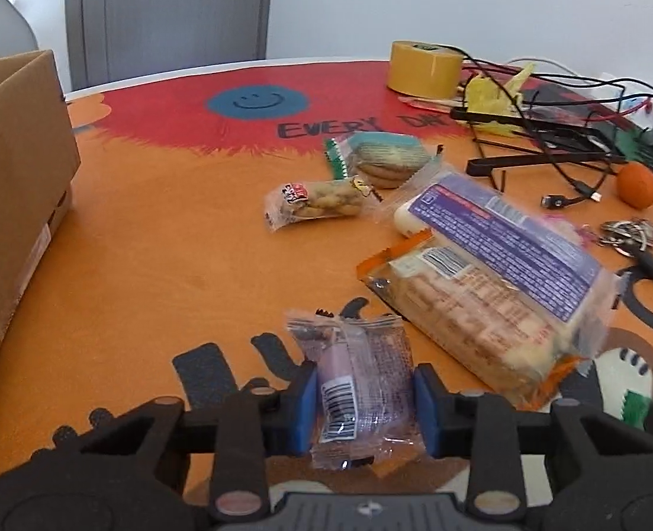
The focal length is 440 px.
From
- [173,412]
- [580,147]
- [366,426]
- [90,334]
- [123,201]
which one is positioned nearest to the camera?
[173,412]

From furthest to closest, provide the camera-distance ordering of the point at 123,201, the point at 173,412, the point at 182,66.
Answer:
the point at 182,66, the point at 123,201, the point at 173,412

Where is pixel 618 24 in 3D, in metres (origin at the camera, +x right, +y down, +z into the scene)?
(0.457, -0.394, 0.512)

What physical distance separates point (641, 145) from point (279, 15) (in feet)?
5.133

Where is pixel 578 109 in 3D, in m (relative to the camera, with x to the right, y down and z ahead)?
(0.351, -0.223, 0.520)

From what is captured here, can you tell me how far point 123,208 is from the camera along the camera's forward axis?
0.806 ft

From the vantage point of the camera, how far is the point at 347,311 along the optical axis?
20.1 cm

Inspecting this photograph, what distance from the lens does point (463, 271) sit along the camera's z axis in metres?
0.193

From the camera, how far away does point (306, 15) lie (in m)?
1.412

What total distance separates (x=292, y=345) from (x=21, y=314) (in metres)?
0.136

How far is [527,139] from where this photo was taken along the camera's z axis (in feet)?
1.261

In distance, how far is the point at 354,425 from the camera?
0.406 feet

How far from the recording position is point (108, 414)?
0.149 meters

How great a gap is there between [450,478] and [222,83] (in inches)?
16.22

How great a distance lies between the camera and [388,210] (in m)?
0.242

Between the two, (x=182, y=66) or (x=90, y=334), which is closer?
(x=90, y=334)

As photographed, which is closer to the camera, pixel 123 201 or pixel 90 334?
pixel 90 334

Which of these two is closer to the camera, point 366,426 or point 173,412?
point 173,412

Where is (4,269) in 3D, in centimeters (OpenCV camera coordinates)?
(-13.5, 0.1, 14.8)

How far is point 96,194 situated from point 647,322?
35.3cm

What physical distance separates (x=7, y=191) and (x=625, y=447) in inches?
8.88

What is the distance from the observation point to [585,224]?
28.0cm

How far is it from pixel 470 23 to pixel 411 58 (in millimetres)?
540
